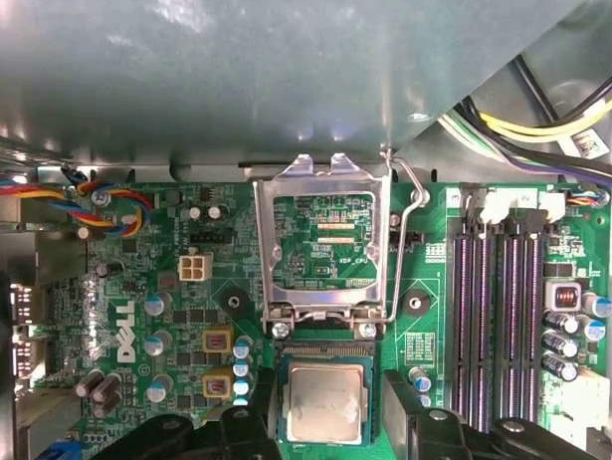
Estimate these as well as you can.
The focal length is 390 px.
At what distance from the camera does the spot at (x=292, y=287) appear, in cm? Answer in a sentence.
The range from the camera to the spot at (x=292, y=287) is 16.2 cm.

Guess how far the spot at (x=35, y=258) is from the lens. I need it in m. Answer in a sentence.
Seen from the camera, the spot at (x=35, y=258) lies at a depth of 0.133 m.

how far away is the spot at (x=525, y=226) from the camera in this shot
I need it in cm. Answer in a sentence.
The camera sees the spot at (x=525, y=226) at a depth of 14.1 cm.

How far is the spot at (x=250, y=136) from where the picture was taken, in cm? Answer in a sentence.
The spot at (x=250, y=136) sits 11.6 cm from the camera.

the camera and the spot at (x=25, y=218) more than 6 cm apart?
yes

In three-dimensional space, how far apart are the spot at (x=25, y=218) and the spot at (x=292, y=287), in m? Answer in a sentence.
In the real scene, the spot at (x=25, y=218) and the spot at (x=292, y=287) are separated by 0.101 m, point to point.

